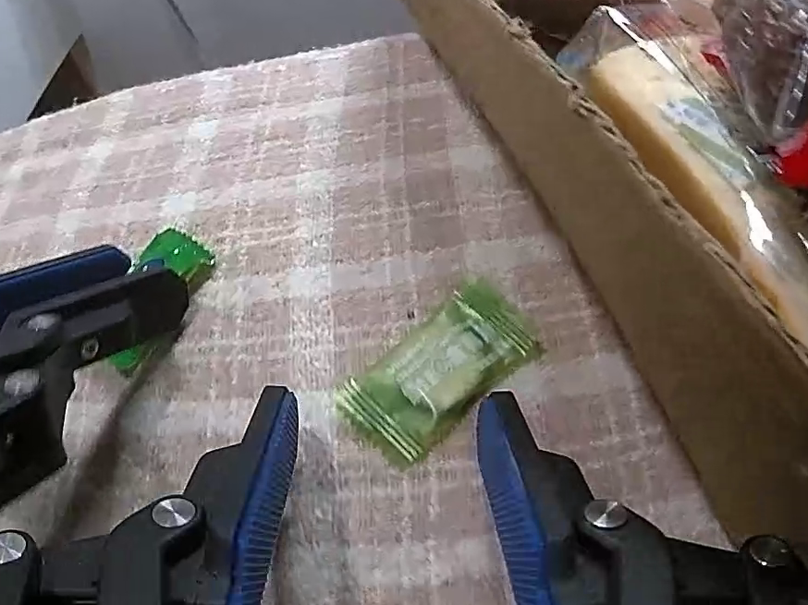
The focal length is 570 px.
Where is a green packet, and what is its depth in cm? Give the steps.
Pixel: (476, 338)
Endpoints: (366, 435), (511, 306)
Apparent span = √((511 − 366)² + (435 − 306)²) = 194 px
True span ≈ 4.6 cm
Depth = focal length × true span / apparent span = 570 × 4.6 / 194 = 13.5 cm
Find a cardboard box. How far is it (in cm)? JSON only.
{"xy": [789, 459], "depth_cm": 6.8}
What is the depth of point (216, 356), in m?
0.15
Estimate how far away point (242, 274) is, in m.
0.16
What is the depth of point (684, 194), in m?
0.11
